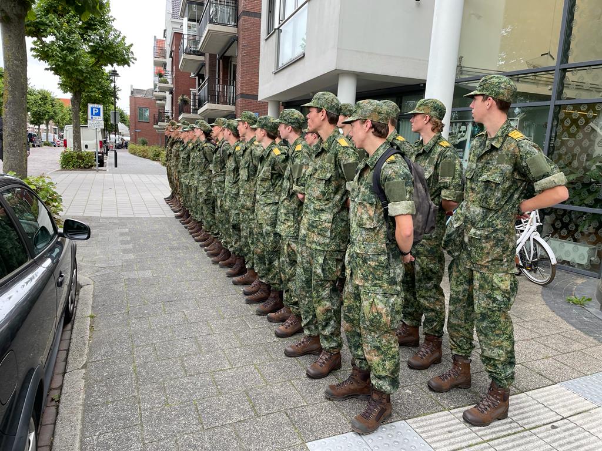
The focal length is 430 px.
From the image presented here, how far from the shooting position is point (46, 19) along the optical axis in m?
17.7

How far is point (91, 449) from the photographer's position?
2.50 metres

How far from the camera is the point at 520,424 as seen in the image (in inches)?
113

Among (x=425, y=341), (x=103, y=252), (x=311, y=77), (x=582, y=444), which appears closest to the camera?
(x=582, y=444)

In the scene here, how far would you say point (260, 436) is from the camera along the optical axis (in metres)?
2.65

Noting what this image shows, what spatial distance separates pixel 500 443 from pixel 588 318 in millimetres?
2887

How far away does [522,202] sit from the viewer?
2848mm

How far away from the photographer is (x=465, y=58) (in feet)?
26.8

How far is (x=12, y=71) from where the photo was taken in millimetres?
6805

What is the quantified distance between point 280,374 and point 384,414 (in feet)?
3.09

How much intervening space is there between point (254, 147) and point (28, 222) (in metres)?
2.93

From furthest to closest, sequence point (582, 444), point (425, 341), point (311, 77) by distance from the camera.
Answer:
point (311, 77), point (425, 341), point (582, 444)

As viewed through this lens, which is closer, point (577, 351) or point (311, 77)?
point (577, 351)

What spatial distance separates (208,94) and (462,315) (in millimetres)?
23133

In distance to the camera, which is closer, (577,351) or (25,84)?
(577,351)

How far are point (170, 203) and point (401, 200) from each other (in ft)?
34.8

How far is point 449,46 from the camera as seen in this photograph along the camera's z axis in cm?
697

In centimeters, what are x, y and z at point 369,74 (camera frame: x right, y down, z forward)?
(147, -325, 916)

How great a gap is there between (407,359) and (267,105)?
708 inches

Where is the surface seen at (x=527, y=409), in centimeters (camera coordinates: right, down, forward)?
(162, 131, 305)

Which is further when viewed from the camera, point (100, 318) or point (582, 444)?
point (100, 318)

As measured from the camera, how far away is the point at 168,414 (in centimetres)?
284

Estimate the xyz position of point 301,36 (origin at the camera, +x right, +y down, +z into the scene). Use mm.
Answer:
(7, -4760, 10750)
